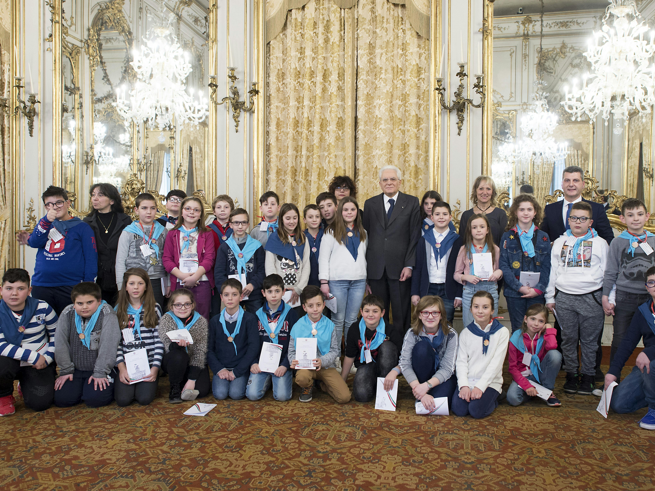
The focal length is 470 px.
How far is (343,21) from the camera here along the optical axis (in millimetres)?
5228

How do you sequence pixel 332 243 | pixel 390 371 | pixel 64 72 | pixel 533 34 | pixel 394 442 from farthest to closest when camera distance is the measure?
1. pixel 64 72
2. pixel 533 34
3. pixel 332 243
4. pixel 390 371
5. pixel 394 442

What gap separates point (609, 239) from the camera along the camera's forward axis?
3689 mm

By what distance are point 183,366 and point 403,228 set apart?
1944 millimetres

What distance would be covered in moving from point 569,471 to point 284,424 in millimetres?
1481

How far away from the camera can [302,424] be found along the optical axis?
272 centimetres

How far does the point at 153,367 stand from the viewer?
316 cm

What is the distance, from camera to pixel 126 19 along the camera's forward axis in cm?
565

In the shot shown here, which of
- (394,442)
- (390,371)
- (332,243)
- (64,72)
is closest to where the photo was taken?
(394,442)

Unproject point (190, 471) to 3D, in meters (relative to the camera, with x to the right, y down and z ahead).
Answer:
(-0.63, 1.04, 2.18)

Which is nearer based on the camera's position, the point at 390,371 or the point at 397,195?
the point at 390,371

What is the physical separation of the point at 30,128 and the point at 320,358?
485 cm

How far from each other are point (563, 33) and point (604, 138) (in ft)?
3.87

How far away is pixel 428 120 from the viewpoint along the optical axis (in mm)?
5056

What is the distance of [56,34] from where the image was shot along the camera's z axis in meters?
5.73

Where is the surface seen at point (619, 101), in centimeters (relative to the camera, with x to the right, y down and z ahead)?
(299, -148, 473)

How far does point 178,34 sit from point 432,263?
4091mm

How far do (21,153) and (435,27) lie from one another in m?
5.08

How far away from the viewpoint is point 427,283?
367 centimetres

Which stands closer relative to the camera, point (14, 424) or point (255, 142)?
point (14, 424)

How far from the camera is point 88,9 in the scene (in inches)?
227

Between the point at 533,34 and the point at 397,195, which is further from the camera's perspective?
the point at 533,34

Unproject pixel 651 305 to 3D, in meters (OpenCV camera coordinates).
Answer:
(2.05, 0.38, 2.91)
